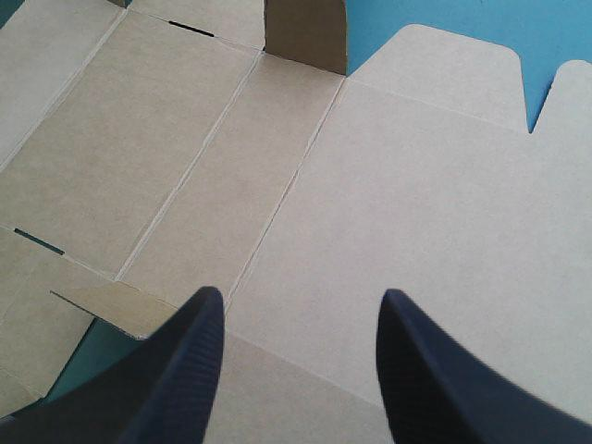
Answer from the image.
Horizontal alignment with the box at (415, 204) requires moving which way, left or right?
Right
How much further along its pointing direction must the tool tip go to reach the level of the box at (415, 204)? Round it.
28cm
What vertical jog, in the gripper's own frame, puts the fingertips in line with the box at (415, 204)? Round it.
7cm down
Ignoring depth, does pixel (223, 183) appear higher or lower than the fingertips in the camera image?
Higher
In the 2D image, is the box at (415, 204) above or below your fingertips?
Above
